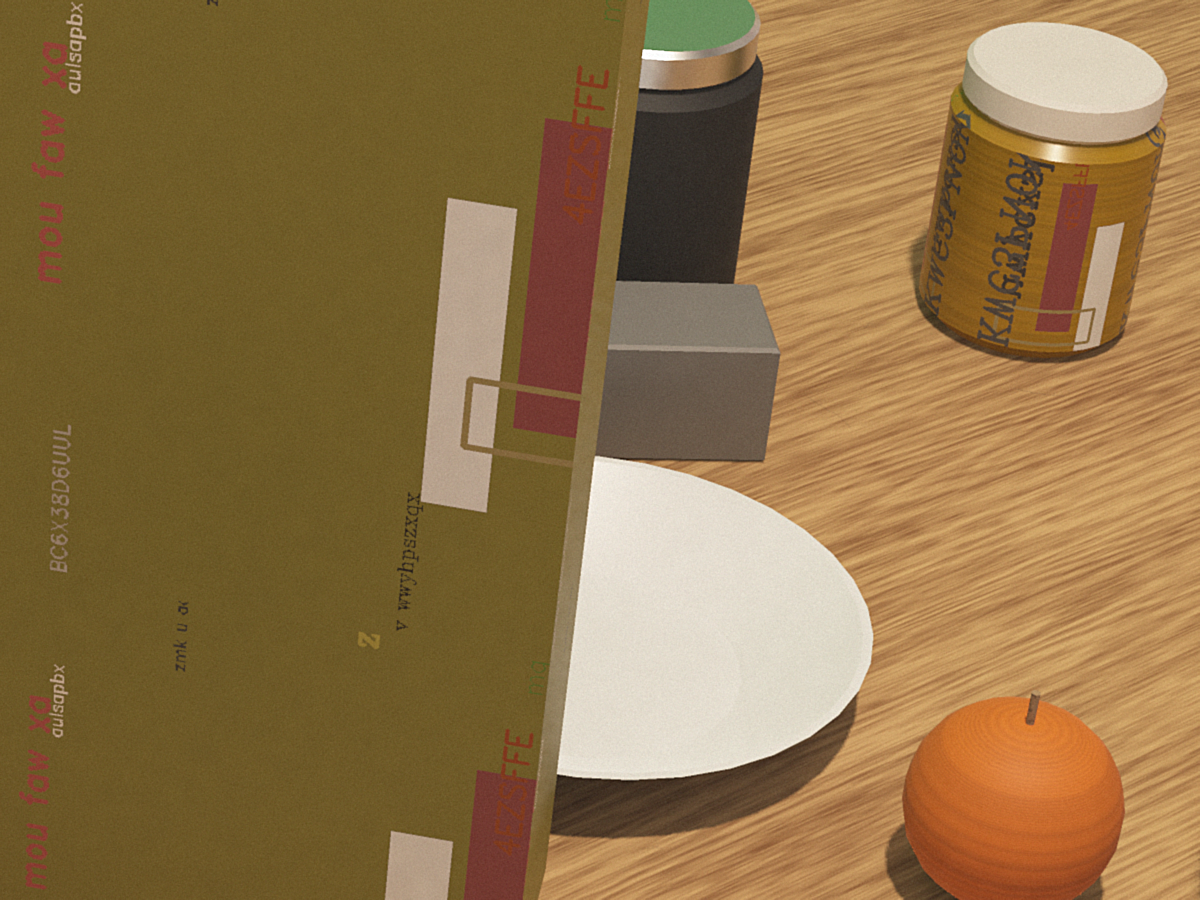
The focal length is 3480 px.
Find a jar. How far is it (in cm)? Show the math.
Pixel: (1044, 189)
Opposite edges: (1011, 353), (1076, 26)
Span in the image = √((1076 - 1011)² + (353 - 26)²) = 333 px
Actual span ≈ 11.9 cm
Depth = focal length × actual span / span in the image = 3480 × 11.9 / 333 = 124.4 cm
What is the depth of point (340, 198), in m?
0.802
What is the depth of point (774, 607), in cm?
106.8
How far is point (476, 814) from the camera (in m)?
0.886
